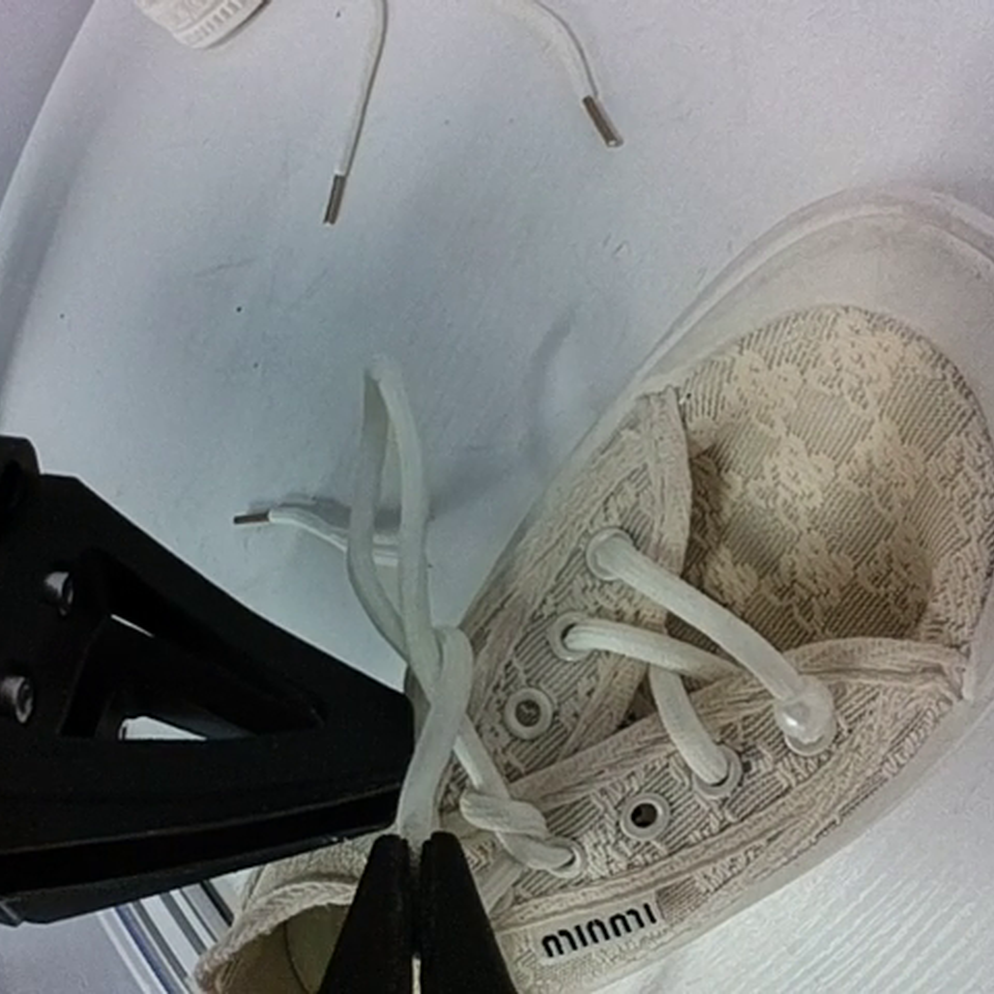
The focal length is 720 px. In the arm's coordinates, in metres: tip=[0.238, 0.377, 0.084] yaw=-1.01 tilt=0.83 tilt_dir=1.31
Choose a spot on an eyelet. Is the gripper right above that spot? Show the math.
Eyelet: pixel (529, 713)
Where the gripper would land: (523, 809)
Error right in the picture ~ -0.002 m
Error up in the picture ~ 0.016 m
Picture right, in the arm's axes = (cos(yaw), sin(yaw)) = (cos(-1.01), sin(-1.01)) = (0.532, -0.847)
Picture up, in the arm's axes = (-sin(yaw), cos(yaw)) = (0.847, 0.532)
Move = error right * picture right + error up * picture up = -0.002 * (0.532, -0.847) + 0.016 * (0.847, 0.532) = (0.012, 0.010) m
Goal = tip + move = (0.238, 0.377) + (0.012, 0.010) = (0.250, 0.387) m
Length of the move = sqrt(0.012**2 + 0.010**2) = 0.016 m
Lined up (within 0.02 m)? 0.016 < 0.02, so yes
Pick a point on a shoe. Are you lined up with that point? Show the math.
Shoe: pixel (833, 661)
Where the gripper would land: (523, 809)
Error right in the picture ~ 0.049 m
Error up in the picture ~ 0.026 m
Picture right, in the arm's axes = (cos(yaw), sin(yaw)) = (cos(-1.01), sin(-1.01)) = (0.532, -0.847)
Picture up, in the arm's axes = (-sin(yaw), cos(yaw)) = (0.847, 0.532)
Move = error right * picture right + error up * picture up = 0.049 * (0.532, -0.847) + 0.026 * (0.847, 0.532) = (0.048, -0.028) m
Goal = tip + move = (0.238, 0.377) + (0.048, -0.028) = (0.286, 0.349) m
Length of the move = sqrt(0.048**2 + (-0.028)**2) = 0.056 m
Lined up (within 0.02 m)? 0.056 >= 0.02, so no
